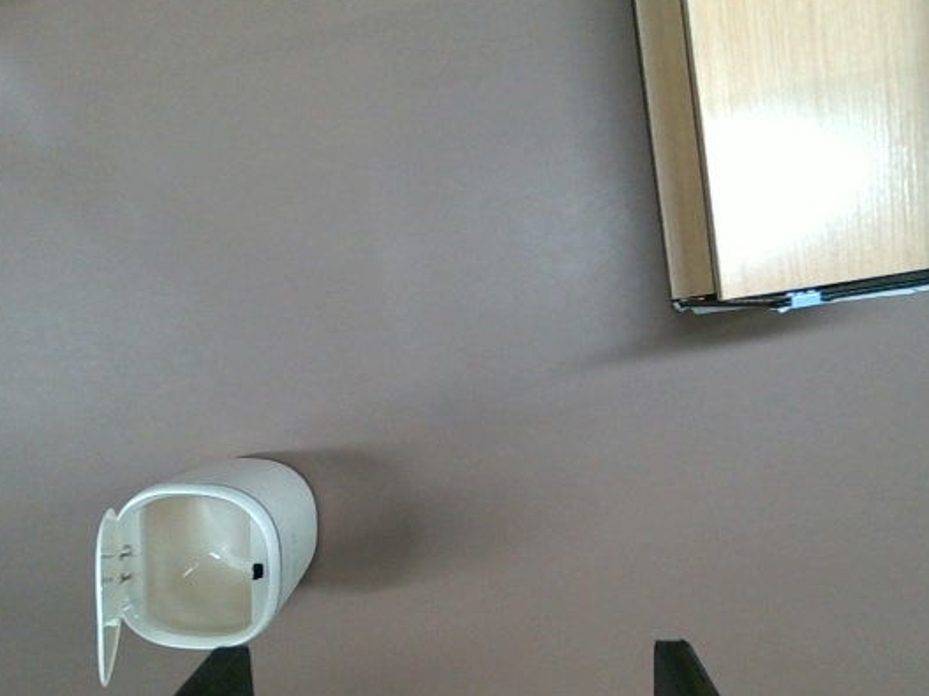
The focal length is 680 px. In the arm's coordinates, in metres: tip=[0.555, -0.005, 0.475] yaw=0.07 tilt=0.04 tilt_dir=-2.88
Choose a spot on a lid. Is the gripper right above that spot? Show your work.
Lid: at (106, 598)
Spot straight below the gripper: (516, 390)
Gap right in the picture: about -0.284 m
Gap up in the picture: about -0.120 m
Picture right, in the arm's axes = (cos(yaw), sin(yaw)) = (cos(0.07), sin(0.07)) = (0.998, 0.070)
Picture up, in the arm's axes = (-sin(yaw), cos(yaw)) = (-0.070, 0.998)
Move = gap right * picture right + gap up * picture up = -0.284 * (0.998, 0.070) + (-0.120) * (-0.070, 0.998) = (-0.275, -0.140) m
New position = tip + move = (0.555, -0.005) + (-0.275, -0.140) = (0.280, -0.145) m
Length of the move = sqrt((-0.275)^2 + (-0.140)^2) = 0.309 m
Lined up (within 0.02 m)? 0.309 >= 0.02, so no
